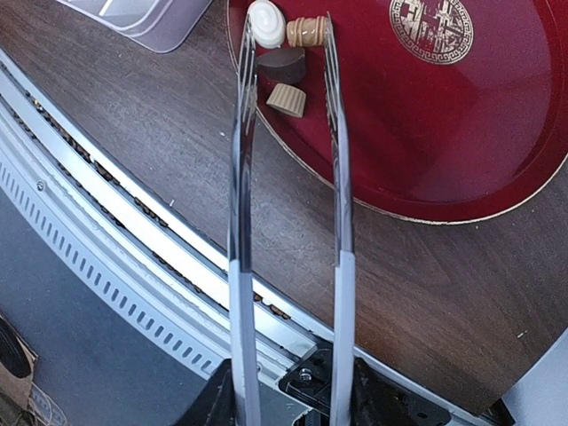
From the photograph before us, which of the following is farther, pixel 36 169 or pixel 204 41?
pixel 36 169

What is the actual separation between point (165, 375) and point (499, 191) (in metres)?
0.358

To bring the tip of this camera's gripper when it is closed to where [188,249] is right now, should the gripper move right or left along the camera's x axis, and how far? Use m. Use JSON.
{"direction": "left", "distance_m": 0.084}

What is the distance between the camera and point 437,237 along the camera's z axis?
21.8cm

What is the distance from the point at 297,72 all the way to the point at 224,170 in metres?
0.089

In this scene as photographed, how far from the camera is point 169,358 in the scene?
10.22 inches

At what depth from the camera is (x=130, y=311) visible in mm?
252

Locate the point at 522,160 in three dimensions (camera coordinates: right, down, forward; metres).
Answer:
(0.193, -0.042, 0.194)

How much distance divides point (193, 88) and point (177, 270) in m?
0.149

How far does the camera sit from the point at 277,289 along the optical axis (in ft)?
0.784

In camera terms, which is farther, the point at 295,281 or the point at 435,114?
the point at 295,281

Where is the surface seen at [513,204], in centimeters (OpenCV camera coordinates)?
(16.8, -0.5, 18.1)

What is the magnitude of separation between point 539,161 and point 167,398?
1.431ft

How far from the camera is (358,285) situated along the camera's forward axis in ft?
0.760

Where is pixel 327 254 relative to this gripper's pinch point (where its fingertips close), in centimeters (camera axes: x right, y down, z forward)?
(2.9, -2.1, 13.6)

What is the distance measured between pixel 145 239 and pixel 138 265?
2.6cm

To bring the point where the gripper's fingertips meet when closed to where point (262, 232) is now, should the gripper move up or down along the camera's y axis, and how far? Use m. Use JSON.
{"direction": "up", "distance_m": 0.038}

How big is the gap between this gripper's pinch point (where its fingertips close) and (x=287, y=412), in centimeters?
23.0

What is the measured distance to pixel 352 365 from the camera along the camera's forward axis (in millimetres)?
81

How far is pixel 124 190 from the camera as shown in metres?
0.236

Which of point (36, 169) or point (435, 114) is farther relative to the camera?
point (36, 169)

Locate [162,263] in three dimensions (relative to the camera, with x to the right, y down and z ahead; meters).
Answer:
(-0.111, 0.046, 0.248)

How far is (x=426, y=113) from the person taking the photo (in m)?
0.196

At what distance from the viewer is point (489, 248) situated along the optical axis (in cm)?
21.6

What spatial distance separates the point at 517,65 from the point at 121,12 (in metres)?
0.311
